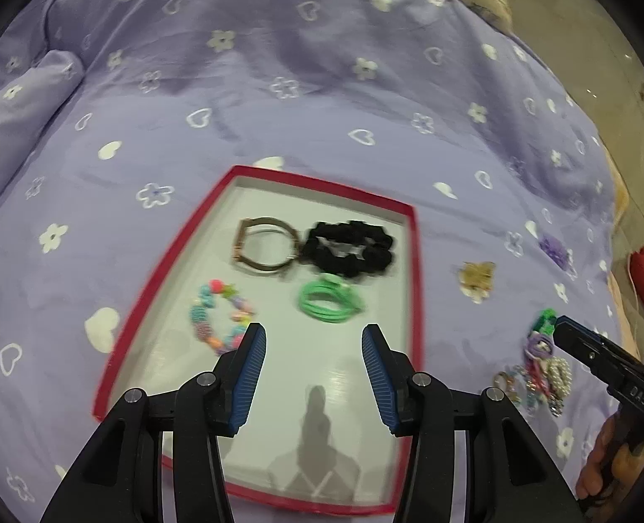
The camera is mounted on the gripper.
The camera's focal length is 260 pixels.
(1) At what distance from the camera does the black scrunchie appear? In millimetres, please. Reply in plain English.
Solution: Seen from the camera, the black scrunchie lies at a depth of 239 millimeters.
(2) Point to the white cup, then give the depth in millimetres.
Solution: I don't see a white cup.
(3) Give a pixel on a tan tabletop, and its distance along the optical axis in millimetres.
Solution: There isn't a tan tabletop in this view.
